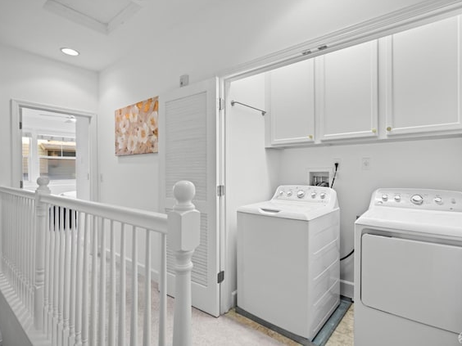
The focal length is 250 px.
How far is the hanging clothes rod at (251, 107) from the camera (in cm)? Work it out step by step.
Opposite edges: (230, 102), (266, 113)
True size ≈ 35.3 cm
Size in the image = √((266 − 230)² + (113 − 102)²) = 38 px
Depth = focal length × true size ÷ size in the image = 250 × 35.3 ÷ 38 = 232.2 cm
